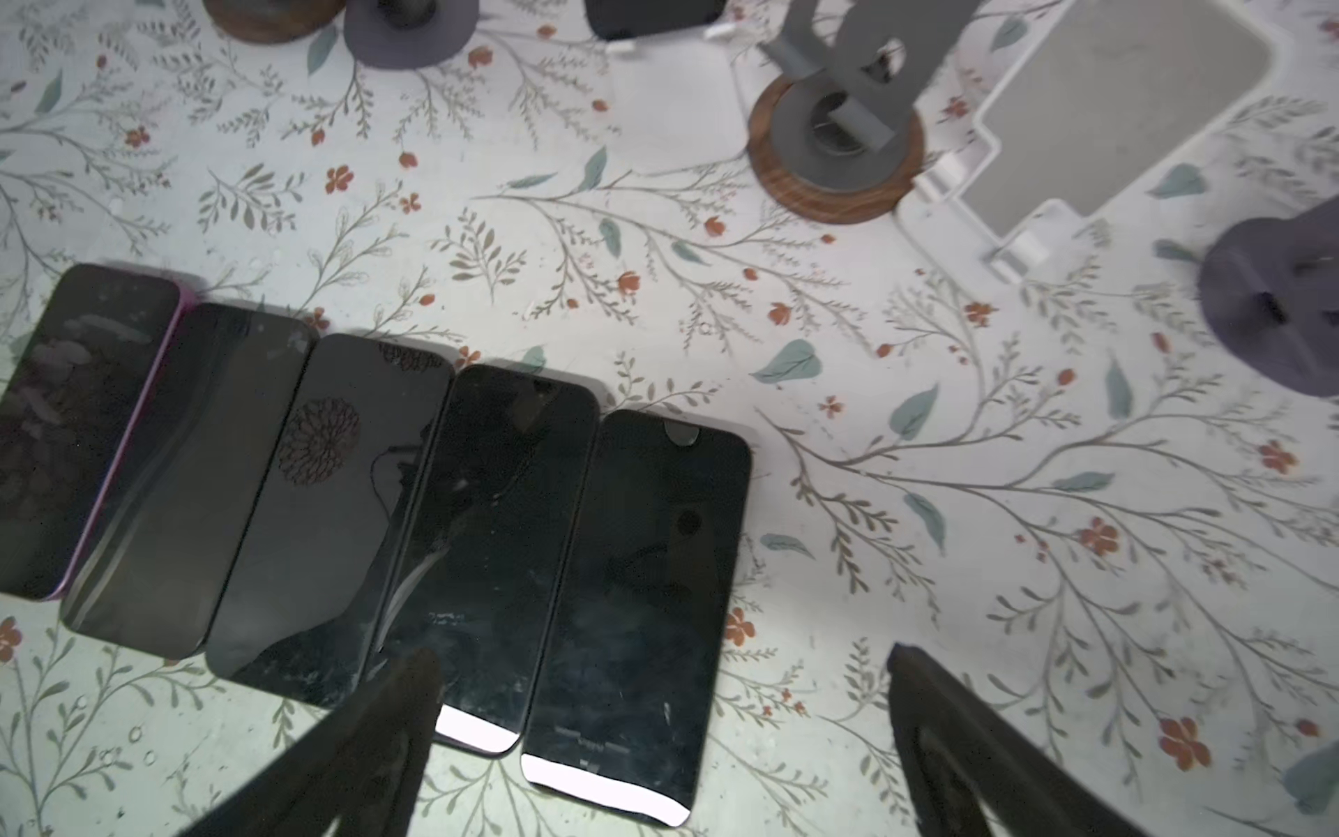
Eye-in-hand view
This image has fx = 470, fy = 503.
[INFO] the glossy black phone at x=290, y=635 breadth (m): 0.069
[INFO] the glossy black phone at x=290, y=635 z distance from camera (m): 0.197
